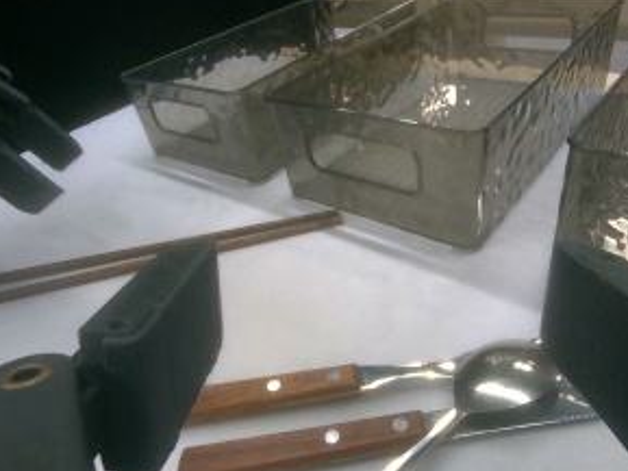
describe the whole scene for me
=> Dark gripper fingers frame a white tabletop where a metal spoon lies across utensils with riveted wooden handles. Two brown chopsticks lie side by side on the left. Smoky see-through bins with textured sides and handle cutouts stand toward the back and right, and the upper left background is black.
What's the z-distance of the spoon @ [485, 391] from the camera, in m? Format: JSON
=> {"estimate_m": 0.198}
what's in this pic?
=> A wrist-camera view of a white surface with clear, smoky-tinted plastic bins, a pair of brown chopsticks, a metal spoon and wooden-handled utensils, with dark gripper fingers in the foreground.
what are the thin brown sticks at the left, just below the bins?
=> a pair of chopsticks
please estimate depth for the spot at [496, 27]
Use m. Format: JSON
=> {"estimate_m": 0.433}
